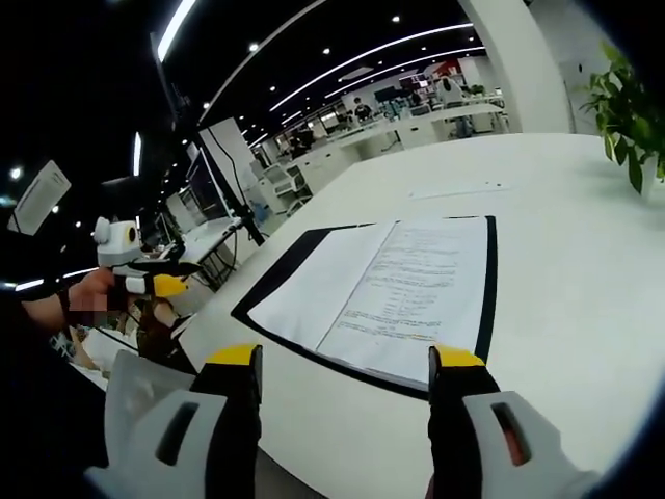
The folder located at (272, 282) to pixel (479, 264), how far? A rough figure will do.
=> The distance is about 41 cm.
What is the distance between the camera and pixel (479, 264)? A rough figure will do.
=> Maybe 26 cm.
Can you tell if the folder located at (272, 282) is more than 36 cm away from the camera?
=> yep
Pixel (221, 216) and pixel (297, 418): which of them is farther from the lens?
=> Pixel (221, 216) is further away.
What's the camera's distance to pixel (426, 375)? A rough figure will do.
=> Roughly 18 cm from the viewpoint.
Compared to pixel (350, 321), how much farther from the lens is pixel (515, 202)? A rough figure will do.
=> The gap is 4 cm.
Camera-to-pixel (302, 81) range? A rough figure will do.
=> It's roughly 408 cm from the lens.
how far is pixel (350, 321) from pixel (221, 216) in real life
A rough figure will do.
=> Somewhere around 56 cm.
